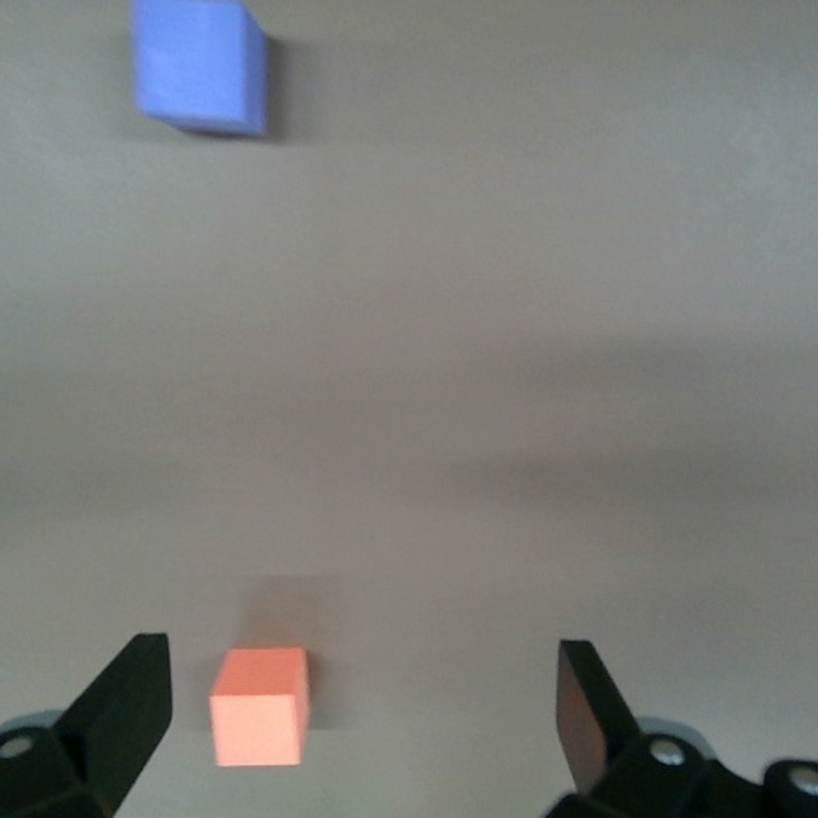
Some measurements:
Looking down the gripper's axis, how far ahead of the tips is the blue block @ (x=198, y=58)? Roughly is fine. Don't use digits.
Twenty-two centimetres.

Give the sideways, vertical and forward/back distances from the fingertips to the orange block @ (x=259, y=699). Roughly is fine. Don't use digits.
Ten centimetres to the left; nineteen centimetres down; thirty centimetres forward.

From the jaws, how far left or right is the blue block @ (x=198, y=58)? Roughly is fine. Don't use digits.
Eleven centimetres to the left.

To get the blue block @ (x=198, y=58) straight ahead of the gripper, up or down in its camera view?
Up.

